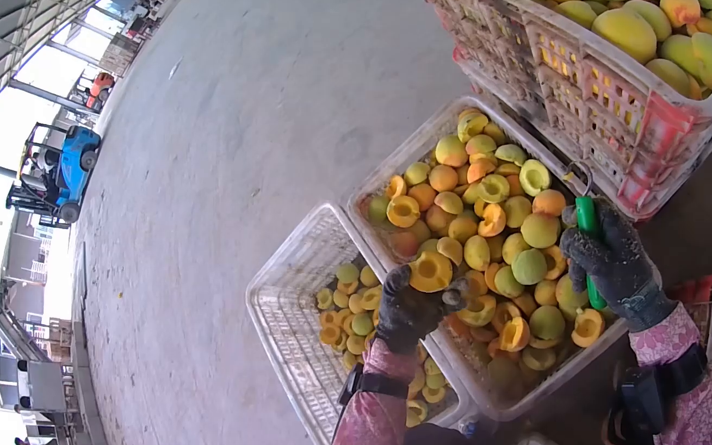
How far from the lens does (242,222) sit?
1.413m

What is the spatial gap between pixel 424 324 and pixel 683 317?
0.339 metres

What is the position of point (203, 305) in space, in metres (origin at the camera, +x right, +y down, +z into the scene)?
(-0.745, 0.375, 1.457)

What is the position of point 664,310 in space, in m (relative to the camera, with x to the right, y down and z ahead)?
(0.254, 0.065, 0.182)

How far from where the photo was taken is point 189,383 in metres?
1.430

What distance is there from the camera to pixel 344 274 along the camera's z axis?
965 mm

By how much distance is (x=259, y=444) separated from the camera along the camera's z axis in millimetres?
1061

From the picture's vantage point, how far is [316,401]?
700mm

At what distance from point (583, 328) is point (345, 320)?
0.633 metres

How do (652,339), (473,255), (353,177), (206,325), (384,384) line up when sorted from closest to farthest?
(652,339)
(384,384)
(473,255)
(353,177)
(206,325)

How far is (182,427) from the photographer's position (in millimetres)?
1425

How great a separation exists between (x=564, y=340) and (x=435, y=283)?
284mm

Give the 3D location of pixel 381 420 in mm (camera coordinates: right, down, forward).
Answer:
(26, 241, 356)

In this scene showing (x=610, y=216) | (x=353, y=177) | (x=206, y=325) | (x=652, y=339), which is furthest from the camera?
(x=206, y=325)

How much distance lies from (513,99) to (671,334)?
1.631ft

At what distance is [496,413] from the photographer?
1.440ft

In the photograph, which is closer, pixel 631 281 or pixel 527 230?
pixel 631 281

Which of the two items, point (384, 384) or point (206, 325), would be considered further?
point (206, 325)

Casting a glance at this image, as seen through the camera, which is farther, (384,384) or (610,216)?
(384,384)

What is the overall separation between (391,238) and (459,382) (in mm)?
317

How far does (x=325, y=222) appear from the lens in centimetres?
79.6

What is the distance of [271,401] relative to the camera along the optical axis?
109.1 centimetres

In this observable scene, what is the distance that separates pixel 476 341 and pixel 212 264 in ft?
4.256
